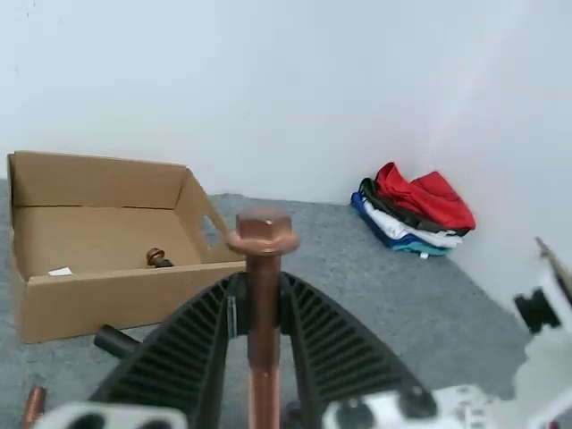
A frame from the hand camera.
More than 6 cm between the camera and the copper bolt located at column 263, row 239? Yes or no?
yes

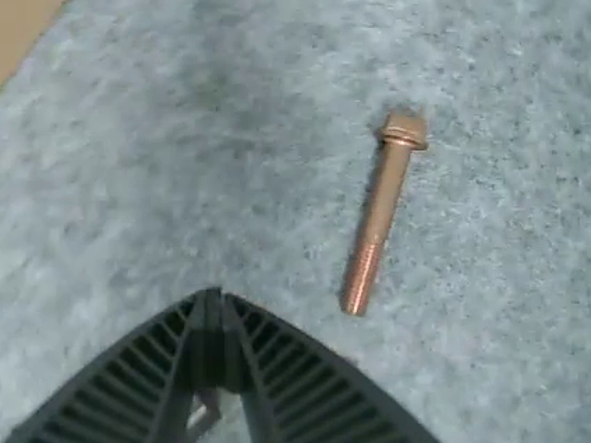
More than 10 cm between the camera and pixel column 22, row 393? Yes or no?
yes

